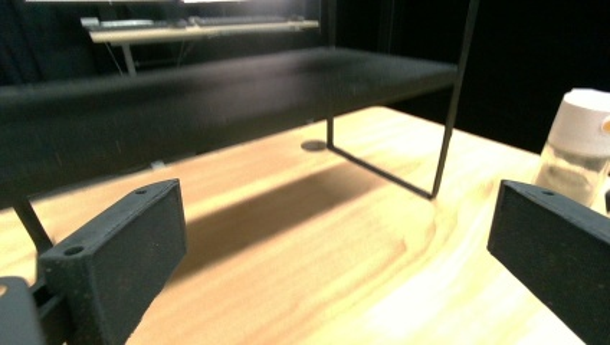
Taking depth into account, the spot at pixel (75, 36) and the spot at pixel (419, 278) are 209 cm apart.
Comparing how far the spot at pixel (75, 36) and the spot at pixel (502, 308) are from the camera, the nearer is the spot at pixel (502, 308).
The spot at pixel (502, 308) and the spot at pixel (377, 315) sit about 7 cm from each other.
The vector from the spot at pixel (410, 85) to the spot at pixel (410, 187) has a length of 10 cm.
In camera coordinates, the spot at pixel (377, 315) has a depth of 17 cm.
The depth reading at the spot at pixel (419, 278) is 19 cm.
